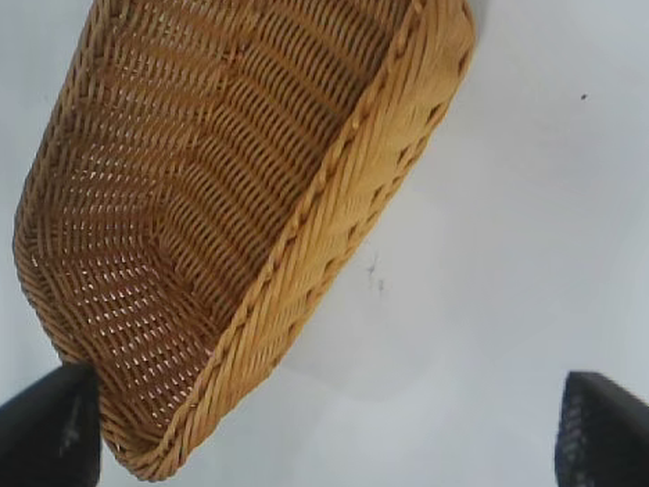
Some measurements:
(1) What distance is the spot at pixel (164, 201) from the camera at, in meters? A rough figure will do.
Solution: 0.42 meters
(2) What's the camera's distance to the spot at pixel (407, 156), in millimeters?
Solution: 302 millimeters
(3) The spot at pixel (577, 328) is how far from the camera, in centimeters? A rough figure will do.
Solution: 28 centimeters
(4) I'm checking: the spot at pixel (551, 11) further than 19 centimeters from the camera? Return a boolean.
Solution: True
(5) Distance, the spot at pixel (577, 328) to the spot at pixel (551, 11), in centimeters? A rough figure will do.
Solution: 13 centimeters
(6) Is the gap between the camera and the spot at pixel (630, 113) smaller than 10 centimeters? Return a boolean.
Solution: False
